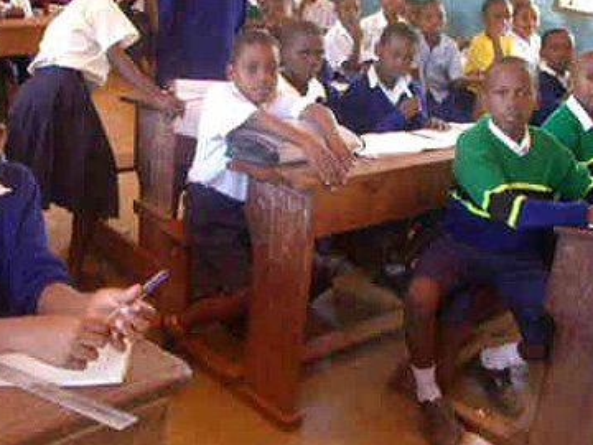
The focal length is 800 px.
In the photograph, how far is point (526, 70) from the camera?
243cm

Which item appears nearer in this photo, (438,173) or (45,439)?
(45,439)

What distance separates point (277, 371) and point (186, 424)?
1.04 ft

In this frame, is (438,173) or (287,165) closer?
(287,165)

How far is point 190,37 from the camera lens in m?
3.33

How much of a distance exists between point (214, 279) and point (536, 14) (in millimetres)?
3475

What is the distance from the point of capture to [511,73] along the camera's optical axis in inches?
95.6

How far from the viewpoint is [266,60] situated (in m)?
2.47

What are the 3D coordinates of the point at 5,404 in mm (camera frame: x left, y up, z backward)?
(389, -244, -1058)

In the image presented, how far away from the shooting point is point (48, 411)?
3.47 feet

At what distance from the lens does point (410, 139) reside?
2873 millimetres

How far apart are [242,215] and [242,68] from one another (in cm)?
49

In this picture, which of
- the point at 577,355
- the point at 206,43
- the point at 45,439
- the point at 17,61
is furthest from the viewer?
the point at 17,61

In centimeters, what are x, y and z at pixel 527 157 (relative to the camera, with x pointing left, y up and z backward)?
(-69, 20, -246)

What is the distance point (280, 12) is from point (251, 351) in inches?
148

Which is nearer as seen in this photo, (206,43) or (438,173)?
(438,173)

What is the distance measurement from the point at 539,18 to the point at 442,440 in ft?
15.0

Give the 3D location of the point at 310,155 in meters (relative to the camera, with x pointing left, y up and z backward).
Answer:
(-0.04, 0.19, -2.30)

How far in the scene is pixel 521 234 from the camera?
2553 millimetres

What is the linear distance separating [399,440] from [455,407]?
235 millimetres

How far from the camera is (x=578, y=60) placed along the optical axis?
281cm

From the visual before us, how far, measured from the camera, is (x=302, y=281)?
233 centimetres

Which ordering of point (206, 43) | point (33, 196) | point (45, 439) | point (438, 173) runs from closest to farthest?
point (45, 439) → point (33, 196) → point (438, 173) → point (206, 43)
